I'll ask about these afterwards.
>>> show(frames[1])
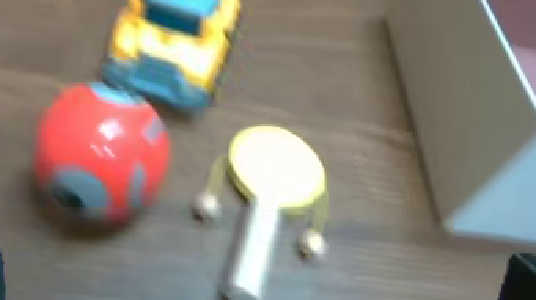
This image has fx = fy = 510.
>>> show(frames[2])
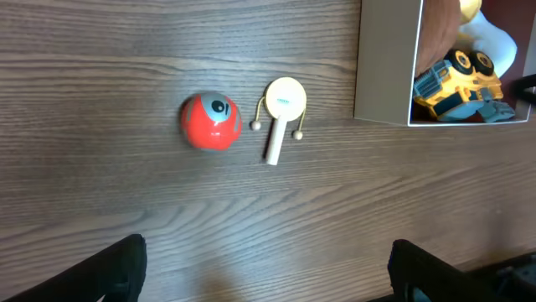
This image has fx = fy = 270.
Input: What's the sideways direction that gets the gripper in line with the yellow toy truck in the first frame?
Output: left
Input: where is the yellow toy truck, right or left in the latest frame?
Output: right
